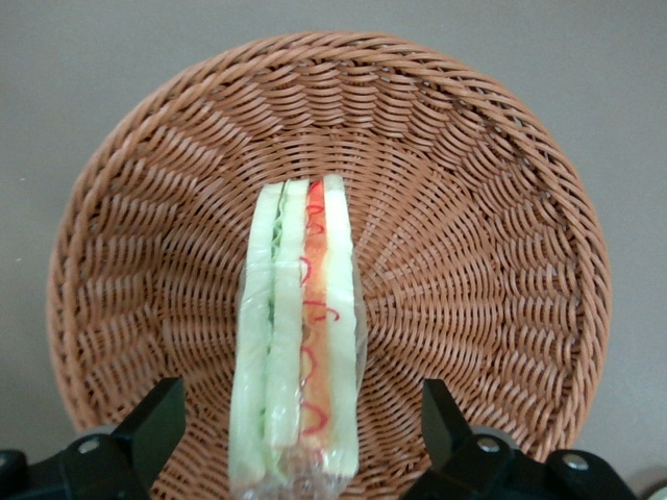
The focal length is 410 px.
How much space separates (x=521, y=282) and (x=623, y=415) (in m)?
0.14

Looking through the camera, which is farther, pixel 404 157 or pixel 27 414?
pixel 27 414

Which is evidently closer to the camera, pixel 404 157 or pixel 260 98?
pixel 260 98

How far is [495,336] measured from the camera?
25.7 cm

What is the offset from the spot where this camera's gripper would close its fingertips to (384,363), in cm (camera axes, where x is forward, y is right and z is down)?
(9.5, 4.3, 1.6)

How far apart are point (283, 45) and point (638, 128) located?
23.3cm

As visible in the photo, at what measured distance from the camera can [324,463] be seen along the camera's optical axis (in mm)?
141

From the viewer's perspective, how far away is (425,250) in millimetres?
251

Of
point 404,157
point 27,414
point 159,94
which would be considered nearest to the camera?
point 159,94

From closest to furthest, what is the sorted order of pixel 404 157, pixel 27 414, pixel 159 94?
1. pixel 159 94
2. pixel 404 157
3. pixel 27 414

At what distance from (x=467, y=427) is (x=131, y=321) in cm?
20.1

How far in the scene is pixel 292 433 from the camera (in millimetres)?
142

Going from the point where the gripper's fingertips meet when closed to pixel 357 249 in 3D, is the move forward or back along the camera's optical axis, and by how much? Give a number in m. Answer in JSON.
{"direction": "forward", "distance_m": 0.087}

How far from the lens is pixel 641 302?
274 millimetres

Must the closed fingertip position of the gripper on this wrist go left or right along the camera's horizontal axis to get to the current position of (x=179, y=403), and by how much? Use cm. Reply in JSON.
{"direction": "left", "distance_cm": 4.4}

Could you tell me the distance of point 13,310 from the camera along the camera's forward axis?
25.8cm

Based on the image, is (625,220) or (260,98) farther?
(625,220)

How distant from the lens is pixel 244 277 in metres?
0.18

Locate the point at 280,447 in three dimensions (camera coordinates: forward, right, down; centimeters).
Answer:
(14.0, -1.9, 6.7)

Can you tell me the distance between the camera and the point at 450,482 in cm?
8.4

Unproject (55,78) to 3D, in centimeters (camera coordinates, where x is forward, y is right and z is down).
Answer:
(24.3, -17.0, -10.7)

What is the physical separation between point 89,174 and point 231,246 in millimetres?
83

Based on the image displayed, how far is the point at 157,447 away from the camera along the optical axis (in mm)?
126

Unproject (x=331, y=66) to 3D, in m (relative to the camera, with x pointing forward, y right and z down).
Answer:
(0.201, -0.002, -0.095)

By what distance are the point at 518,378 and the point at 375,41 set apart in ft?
0.67

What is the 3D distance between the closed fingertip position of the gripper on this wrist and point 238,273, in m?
0.10
